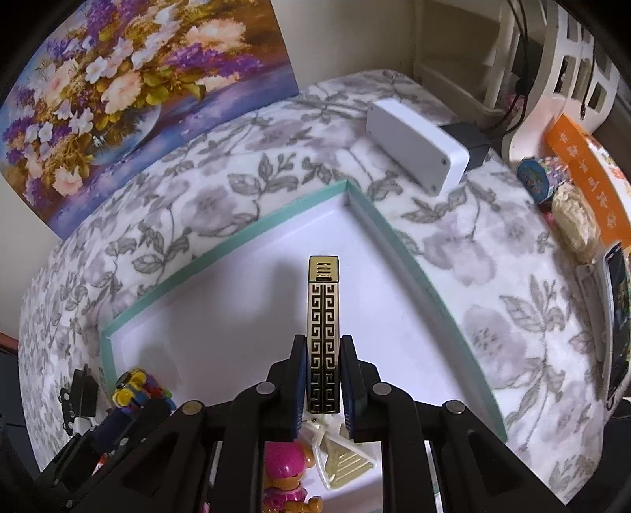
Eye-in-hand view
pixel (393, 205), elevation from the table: 0.0 inches
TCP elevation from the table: 1.6 inches
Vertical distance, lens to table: 6.8 inches
